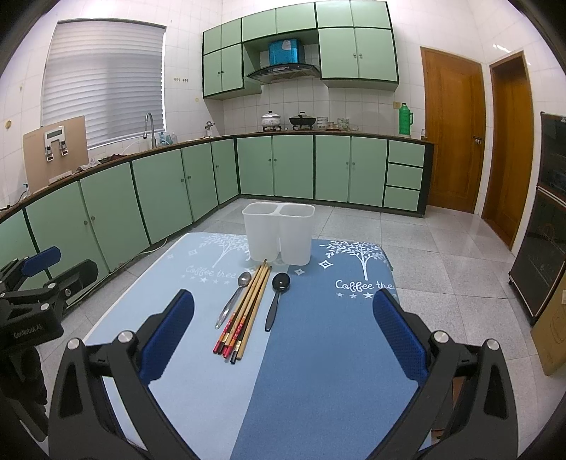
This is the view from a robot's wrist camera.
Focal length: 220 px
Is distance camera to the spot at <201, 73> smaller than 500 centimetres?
Yes.

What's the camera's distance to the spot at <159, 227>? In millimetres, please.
1568 millimetres.

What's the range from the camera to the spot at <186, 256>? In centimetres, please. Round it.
53 centimetres.

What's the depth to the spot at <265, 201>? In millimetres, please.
2499 millimetres.

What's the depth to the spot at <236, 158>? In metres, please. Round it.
2.45 metres.

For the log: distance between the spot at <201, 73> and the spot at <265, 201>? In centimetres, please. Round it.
199 centimetres.

